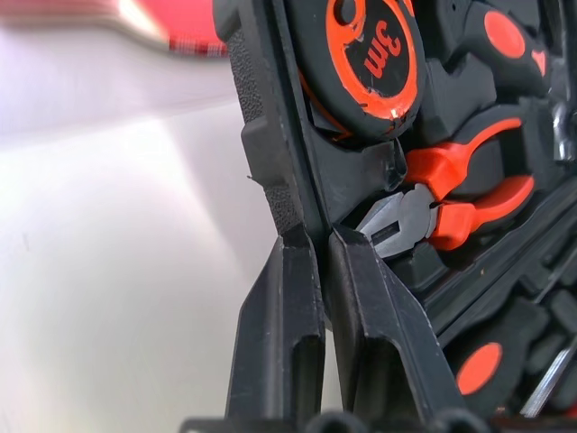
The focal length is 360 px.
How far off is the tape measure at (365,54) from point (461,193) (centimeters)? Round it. ~7 centimeters
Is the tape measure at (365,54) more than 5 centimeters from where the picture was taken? yep
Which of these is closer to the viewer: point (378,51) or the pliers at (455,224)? point (378,51)
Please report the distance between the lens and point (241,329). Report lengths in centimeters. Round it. ~6 centimeters
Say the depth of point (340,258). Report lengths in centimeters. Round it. ~8 centimeters
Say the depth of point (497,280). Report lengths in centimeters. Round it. ~14 centimeters
